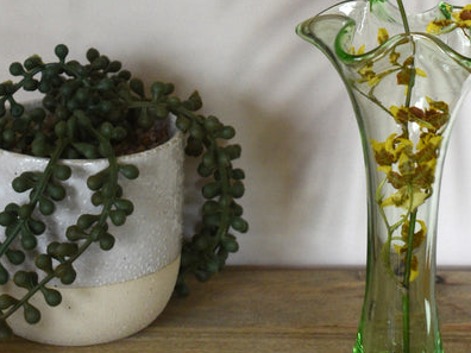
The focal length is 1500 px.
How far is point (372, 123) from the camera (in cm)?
75.4
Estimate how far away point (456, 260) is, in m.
0.928
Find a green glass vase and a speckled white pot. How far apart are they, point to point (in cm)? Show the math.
Green glass vase: at (401, 190), depth ~ 74.8 cm
Speckled white pot: at (101, 272), depth ~ 80.3 cm
Difference in the image plane ~ 16.4 cm
Depth difference = 80.3 - 74.8 = 5.5 cm
Straight-line distance = sqrt(difference in the image plane**2 + depth difference**2) = sqrt(16.4**2 + 5.5**2) = 17.3 cm
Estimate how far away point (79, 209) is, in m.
0.795
